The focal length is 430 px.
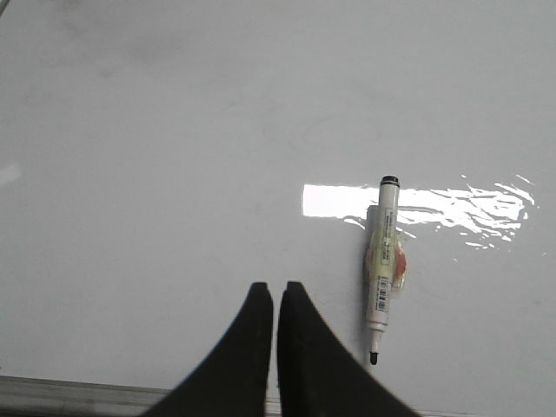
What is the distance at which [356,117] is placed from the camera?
40.1 centimetres

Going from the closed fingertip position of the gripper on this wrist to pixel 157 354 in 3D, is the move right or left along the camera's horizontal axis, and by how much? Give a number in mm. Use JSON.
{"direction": "left", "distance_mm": 84}

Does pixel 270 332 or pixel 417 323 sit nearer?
pixel 270 332

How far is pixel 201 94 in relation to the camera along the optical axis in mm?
404

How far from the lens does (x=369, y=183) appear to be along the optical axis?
37.2 cm

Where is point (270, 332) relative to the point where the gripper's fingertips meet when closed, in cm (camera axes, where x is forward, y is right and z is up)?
(-2.4, -0.1, 0.3)

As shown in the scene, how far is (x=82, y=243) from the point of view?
0.334 metres

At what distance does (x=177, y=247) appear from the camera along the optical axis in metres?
0.337

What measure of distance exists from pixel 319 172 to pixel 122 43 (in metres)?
0.234

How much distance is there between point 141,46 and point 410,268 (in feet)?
1.066

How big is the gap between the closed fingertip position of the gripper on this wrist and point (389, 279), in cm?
21.4

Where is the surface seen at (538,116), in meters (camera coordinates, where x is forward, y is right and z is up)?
(0.414, 0.248, 0.071)

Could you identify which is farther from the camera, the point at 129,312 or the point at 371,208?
the point at 371,208

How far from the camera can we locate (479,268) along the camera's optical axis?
344 millimetres

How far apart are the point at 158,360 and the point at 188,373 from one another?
0.076 feet

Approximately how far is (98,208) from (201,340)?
0.135 m

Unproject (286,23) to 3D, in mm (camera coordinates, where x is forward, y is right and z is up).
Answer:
(448, 8, 175)

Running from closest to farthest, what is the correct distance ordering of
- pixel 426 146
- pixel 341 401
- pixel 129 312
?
1. pixel 341 401
2. pixel 129 312
3. pixel 426 146

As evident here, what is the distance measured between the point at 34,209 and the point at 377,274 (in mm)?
273

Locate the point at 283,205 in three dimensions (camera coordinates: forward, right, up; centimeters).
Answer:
(35.9, 0.4, -1.2)

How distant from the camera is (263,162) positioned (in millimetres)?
376

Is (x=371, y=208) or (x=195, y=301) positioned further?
(x=371, y=208)

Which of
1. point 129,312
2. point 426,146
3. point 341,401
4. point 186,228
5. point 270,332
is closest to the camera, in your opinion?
point 341,401

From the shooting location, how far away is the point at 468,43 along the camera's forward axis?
1.478 feet

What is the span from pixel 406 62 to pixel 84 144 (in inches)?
12.42

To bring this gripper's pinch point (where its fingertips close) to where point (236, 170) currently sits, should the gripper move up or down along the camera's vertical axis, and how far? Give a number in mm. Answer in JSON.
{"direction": "up", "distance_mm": 51}

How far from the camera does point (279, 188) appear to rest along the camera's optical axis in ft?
1.198
